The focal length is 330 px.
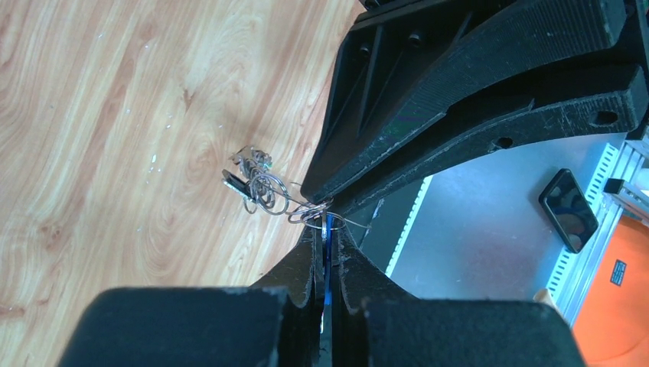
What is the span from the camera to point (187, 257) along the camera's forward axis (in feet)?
1.266

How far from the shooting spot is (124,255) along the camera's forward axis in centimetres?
36.2

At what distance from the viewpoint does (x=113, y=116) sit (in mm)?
339

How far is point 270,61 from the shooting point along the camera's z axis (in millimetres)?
384

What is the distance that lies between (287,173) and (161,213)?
0.150 meters

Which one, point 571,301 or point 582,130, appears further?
point 571,301

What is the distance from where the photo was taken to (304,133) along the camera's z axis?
41.2cm

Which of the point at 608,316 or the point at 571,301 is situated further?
the point at 608,316

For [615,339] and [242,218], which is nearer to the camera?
[242,218]

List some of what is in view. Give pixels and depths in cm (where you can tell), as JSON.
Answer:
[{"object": "keyring", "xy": [312, 211]}, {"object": "phone", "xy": [568, 209], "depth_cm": 58.4}]

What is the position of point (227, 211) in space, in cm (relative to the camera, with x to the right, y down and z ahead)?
(-12.2, 2.9, 39.4)

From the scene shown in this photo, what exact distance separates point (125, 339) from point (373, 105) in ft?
0.402

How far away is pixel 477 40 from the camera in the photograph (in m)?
0.094

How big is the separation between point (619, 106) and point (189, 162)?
1.201 ft

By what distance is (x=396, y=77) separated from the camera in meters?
0.135

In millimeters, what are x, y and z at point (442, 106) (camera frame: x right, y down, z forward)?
(39, -28, 115)

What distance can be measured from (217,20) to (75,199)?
24.1 cm

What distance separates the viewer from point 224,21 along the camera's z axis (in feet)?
1.184
